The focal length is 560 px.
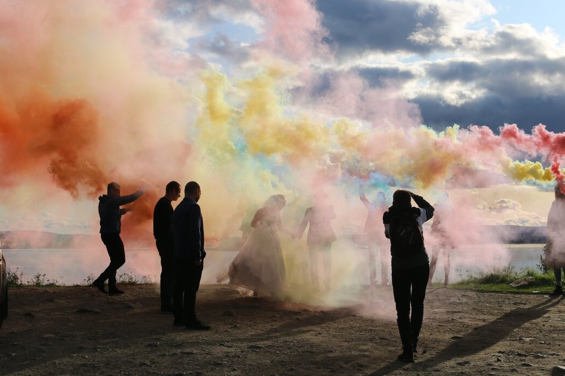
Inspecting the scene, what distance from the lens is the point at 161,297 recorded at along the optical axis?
33.5ft

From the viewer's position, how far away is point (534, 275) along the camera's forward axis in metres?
17.4

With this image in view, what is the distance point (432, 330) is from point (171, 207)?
494 centimetres

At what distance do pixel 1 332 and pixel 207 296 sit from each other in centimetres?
517

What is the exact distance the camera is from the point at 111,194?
11.8m

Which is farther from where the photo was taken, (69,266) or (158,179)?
(69,266)

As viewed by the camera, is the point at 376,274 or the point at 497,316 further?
the point at 376,274

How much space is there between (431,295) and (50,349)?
9661 mm

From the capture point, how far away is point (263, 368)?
6.68 m

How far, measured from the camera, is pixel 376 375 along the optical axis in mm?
6450

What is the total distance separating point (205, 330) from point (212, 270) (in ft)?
30.5

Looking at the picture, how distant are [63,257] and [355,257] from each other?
996 inches

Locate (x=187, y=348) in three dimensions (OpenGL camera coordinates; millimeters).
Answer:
(-1272, -2143, -7439)

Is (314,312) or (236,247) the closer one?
(314,312)

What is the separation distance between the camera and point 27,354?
7013 millimetres

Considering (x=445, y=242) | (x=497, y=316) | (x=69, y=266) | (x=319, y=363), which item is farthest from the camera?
(x=69, y=266)

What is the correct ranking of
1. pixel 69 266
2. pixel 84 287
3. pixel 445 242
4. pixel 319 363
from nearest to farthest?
1. pixel 319 363
2. pixel 84 287
3. pixel 445 242
4. pixel 69 266

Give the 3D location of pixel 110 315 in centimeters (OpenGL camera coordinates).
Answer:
(-301, -223, -973)

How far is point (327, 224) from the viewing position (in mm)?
14328

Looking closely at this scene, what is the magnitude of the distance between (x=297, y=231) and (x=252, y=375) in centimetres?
874

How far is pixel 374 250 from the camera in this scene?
1566 cm

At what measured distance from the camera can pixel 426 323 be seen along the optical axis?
9.97m

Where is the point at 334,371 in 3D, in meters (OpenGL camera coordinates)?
(0.61, -2.17, -6.62)
